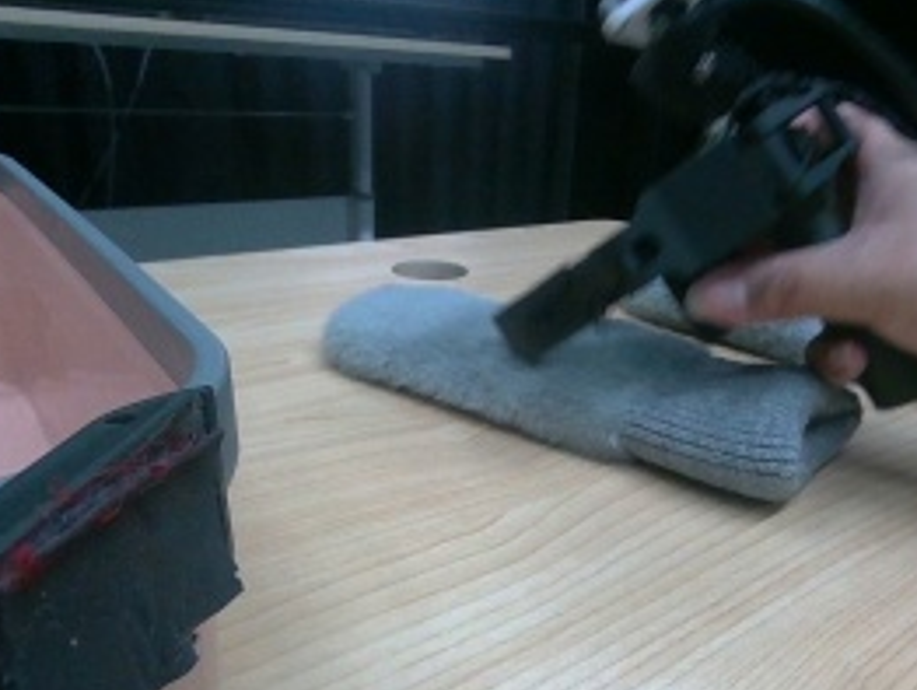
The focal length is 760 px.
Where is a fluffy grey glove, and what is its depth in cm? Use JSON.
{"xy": [628, 397], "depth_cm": 27.5}
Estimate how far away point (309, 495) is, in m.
0.244
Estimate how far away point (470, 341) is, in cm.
31.2
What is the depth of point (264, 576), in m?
0.206
